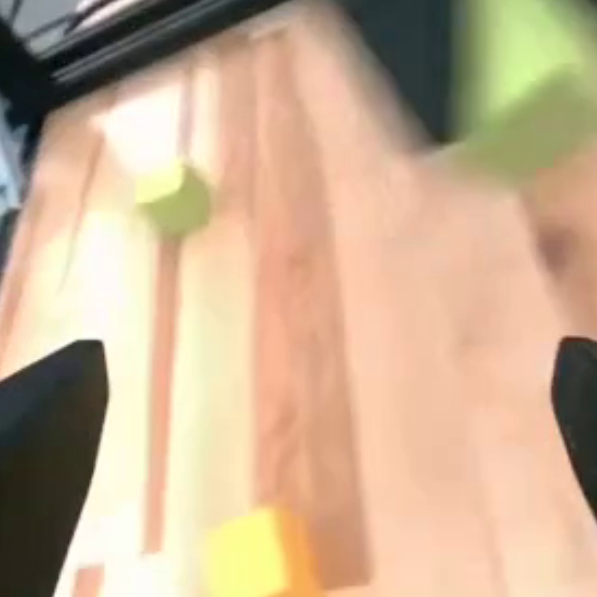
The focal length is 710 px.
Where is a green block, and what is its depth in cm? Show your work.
Location: (173, 190)
Opposite edges: (143, 213), (206, 187)
Size in pixels = sqrt((206 - 143)^2 + (213 - 187)^2) = 68 px
Real size ≈ 3.8 cm
Distance = focal length * real size / size in pixels = 710 * 3.8 / 68 = 39.7 cm
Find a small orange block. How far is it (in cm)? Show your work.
Location: (260, 561)
Opposite edges: (207, 591), (312, 555)
Size in pixels = sqrt((312 - 207)^2 + (591 - 555)^2) = 111 px
Real size ≈ 3.9 cm
Distance = focal length * real size / size in pixels = 710 * 3.9 / 111 = 24.9 cm
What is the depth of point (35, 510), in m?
0.082
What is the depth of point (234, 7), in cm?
52.4
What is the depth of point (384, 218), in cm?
34.5
